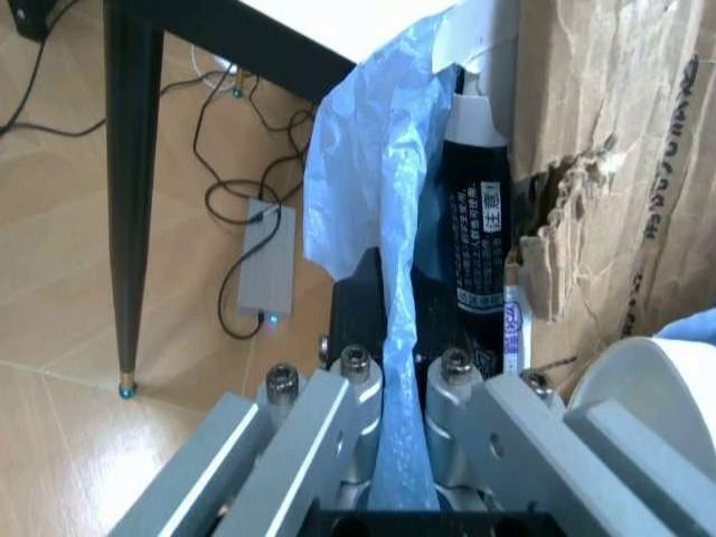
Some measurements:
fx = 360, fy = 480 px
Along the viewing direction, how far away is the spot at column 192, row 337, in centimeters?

84.6 cm

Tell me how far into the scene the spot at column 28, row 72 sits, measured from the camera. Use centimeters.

93.7 cm

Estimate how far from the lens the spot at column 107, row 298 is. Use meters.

0.809 m

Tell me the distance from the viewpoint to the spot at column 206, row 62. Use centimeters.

116.9 cm

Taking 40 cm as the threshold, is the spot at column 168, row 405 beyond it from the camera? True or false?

True

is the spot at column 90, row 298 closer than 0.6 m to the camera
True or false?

False

